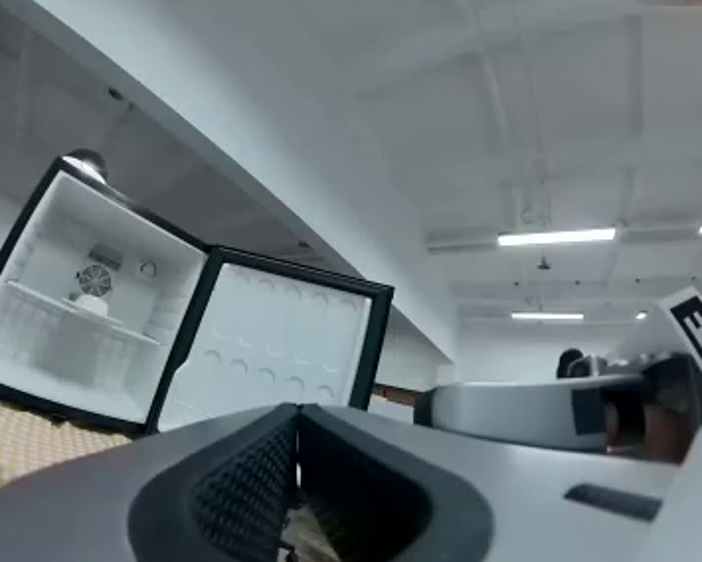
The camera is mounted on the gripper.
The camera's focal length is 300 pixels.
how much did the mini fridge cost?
can't tell from the photo
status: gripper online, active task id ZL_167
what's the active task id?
the active task id is ZL_167.
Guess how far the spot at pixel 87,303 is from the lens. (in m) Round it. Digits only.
0.5
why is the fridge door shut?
it isn't shut, the door is hanging wide open.
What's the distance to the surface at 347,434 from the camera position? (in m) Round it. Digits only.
0.1
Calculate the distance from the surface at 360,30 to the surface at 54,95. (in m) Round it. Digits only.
2.7
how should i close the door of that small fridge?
push it gently by the outer edge
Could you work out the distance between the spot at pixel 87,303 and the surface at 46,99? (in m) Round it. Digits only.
2.9
